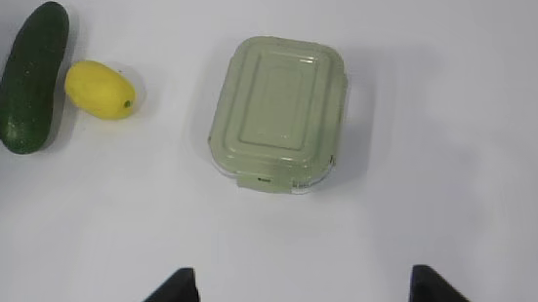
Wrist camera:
Q1. Suppose the cucumber gets flicked horizontally so it crosses the whole picture before leaving. Does it go left or right?
A1. Right.

Q2. Moving sideways, through which edge could the lemon leave the frame only after the longer trip: left or right?
A2. Right.

Q3. If you stood behind the camera looking the way it points, which hand would be on the side of the cucumber: left or right?
A3. Left.

